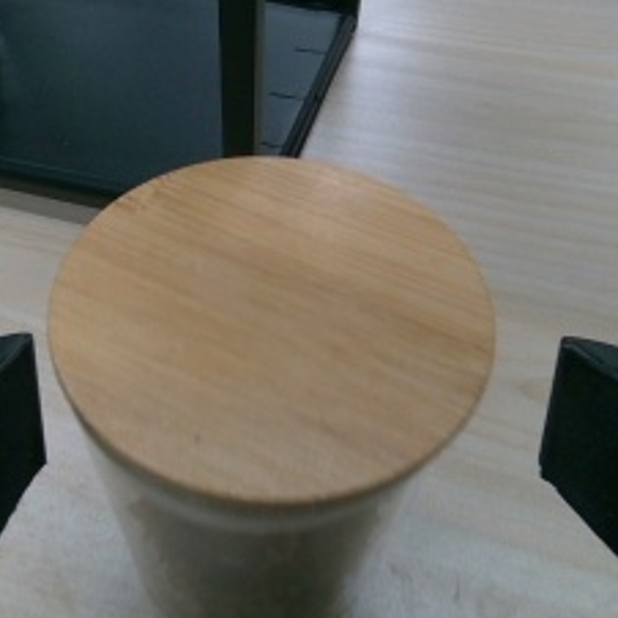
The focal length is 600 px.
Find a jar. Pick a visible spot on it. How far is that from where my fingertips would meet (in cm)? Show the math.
Where the fingertips would meet: at (281, 354), depth ≈ 11.2 cm
Jar: at (272, 332), depth ≈ 8.7 cm
Forward = object depth − fingertip depth = 8.7 − 11.2 = -2.5 cm
Right of the fingertips ≈ -0.3 cm
Down from the fingertips ≈ -0.5 cm
Straight-line distance = √(forward² + right² + down²) = √((-2.5)² + (-0.3)² + (-0.5)²) = 2.6 cm
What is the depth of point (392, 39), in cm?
33.1
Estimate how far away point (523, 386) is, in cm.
18.3
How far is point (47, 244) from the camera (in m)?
0.222
